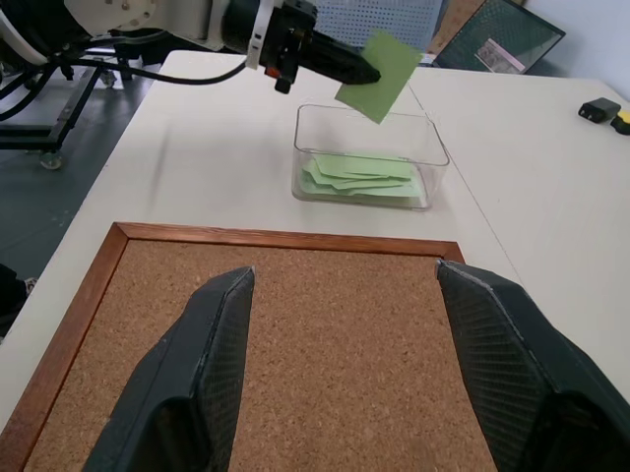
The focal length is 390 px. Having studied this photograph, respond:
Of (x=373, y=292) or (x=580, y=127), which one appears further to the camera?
(x=580, y=127)

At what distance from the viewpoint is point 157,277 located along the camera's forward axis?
0.281 m

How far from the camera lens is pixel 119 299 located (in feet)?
0.870

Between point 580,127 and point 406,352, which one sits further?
point 580,127

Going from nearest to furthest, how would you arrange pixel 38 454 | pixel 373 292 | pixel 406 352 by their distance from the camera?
pixel 38 454
pixel 406 352
pixel 373 292

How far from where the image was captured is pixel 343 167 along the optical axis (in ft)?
1.225

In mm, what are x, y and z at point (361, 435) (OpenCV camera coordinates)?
(29, 111, 215)

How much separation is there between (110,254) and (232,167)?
0.484 ft

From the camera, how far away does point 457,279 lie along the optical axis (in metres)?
0.091

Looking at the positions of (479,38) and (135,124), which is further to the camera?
(479,38)

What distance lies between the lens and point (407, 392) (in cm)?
23.5

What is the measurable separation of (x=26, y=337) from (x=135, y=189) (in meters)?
0.157

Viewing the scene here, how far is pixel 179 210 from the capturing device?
1.111 ft

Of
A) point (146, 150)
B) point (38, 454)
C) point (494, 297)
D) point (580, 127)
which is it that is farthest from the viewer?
point (580, 127)

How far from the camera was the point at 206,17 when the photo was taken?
0.989 feet

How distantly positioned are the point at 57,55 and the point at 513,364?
0.373 metres

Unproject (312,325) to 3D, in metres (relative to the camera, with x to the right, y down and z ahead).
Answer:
(0.002, 0.060, 0.263)

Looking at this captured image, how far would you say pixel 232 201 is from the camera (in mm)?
354

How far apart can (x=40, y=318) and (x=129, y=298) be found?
0.184ft

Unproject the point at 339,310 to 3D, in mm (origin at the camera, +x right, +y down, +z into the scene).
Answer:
(21, 52, 274)

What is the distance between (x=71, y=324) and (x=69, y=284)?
0.040 m

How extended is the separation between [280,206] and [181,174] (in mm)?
105

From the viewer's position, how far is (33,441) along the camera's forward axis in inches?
7.84
